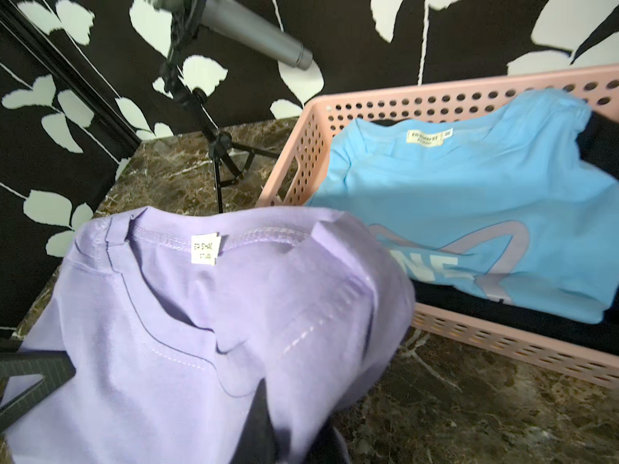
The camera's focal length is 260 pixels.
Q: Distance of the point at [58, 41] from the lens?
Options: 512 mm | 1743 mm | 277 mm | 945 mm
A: 512 mm
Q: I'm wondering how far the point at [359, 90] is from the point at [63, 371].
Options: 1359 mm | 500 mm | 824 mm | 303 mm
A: 500 mm
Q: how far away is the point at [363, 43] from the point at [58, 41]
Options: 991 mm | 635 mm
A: 635 mm
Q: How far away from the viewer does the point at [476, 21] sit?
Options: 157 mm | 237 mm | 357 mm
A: 357 mm
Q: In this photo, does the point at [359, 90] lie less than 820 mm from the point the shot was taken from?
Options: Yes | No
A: Yes
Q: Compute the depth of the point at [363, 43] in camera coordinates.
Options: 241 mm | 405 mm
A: 405 mm
